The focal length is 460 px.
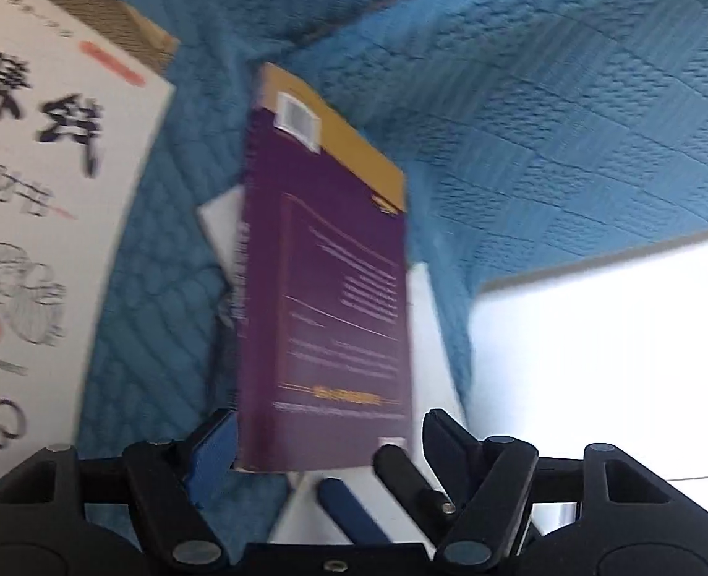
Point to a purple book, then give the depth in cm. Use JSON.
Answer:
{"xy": [329, 288], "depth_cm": 24.5}

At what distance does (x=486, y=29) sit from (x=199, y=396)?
241 millimetres

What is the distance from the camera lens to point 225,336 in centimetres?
19.9

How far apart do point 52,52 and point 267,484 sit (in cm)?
20.0

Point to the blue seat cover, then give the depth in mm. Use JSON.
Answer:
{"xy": [584, 102], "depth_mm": 279}

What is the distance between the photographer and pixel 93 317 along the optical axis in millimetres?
123

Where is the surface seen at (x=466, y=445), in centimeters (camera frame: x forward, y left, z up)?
(11.0, -2.9, -4.0)

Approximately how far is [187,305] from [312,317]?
0.068 m

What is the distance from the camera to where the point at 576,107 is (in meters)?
0.285

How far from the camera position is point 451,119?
12.36 inches

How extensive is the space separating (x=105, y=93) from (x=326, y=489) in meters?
0.210

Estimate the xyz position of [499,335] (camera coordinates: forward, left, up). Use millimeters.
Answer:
(594, -193, -62)

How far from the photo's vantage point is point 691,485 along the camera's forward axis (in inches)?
15.79

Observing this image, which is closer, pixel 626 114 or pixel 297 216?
pixel 297 216

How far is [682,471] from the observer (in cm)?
41.5

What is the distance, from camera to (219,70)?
208 millimetres

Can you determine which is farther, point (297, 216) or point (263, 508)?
point (297, 216)

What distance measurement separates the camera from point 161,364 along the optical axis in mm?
165

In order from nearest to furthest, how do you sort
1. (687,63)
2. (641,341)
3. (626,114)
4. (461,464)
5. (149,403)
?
(461,464) → (149,403) → (687,63) → (626,114) → (641,341)
